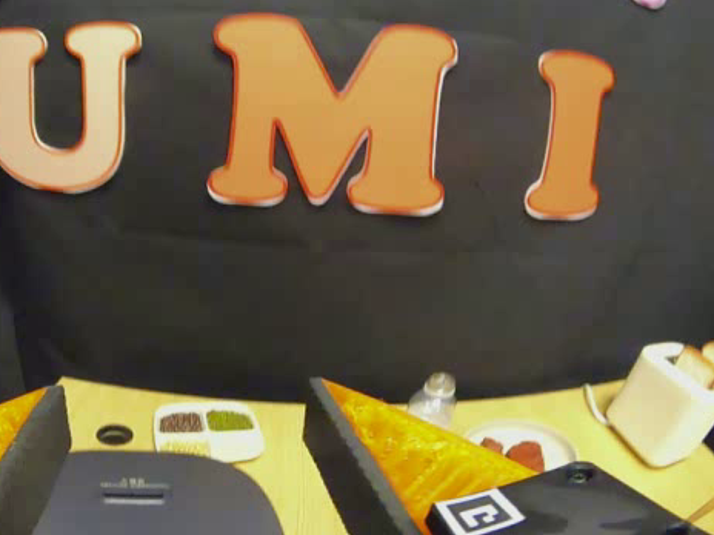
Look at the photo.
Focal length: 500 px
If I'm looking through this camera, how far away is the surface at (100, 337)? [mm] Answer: Maybe 793 mm.
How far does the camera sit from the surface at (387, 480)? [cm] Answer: It's about 11 cm away.
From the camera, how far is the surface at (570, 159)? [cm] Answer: It's roughly 78 cm from the lens.
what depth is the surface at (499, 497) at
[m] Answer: Around 0.09 m.
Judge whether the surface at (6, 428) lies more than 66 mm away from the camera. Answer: yep
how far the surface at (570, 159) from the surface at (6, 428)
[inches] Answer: Best guess: 34 in.
